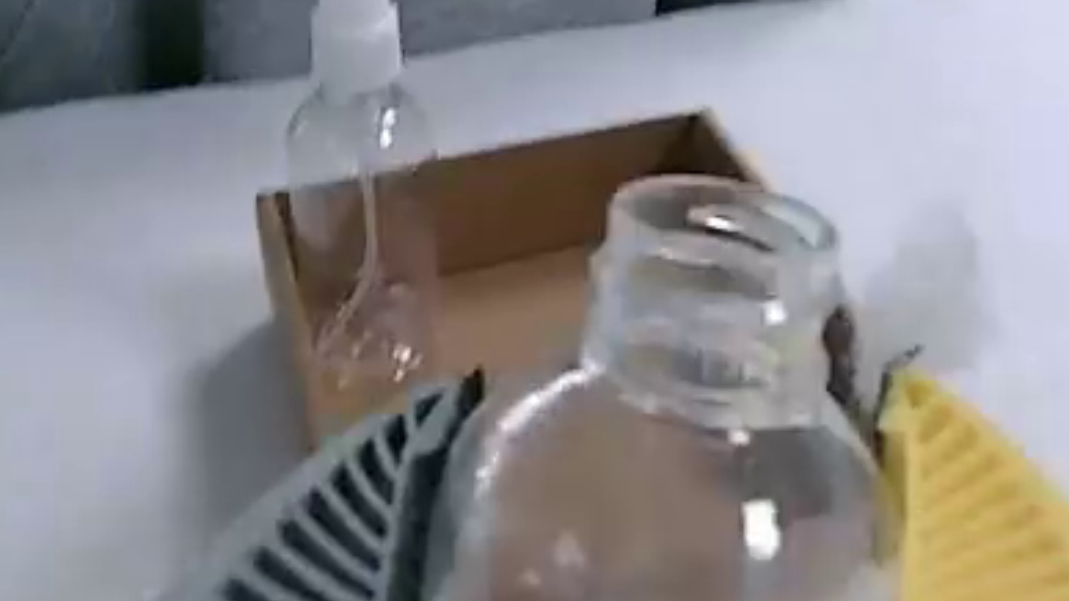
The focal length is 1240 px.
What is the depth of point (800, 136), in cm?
54.9
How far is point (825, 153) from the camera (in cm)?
54.1
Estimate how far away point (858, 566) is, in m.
0.107
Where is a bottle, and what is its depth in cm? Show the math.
Pixel: (662, 580)
Edge pixels: (435, 510), (890, 524)
Span in pixels = √((890 − 435)² + (524 − 510)²) = 455 px
Actual span ≈ 4.0 cm
Depth = focal length × actual span / span in pixels = 1240 × 4.0 / 455 = 10.9 cm
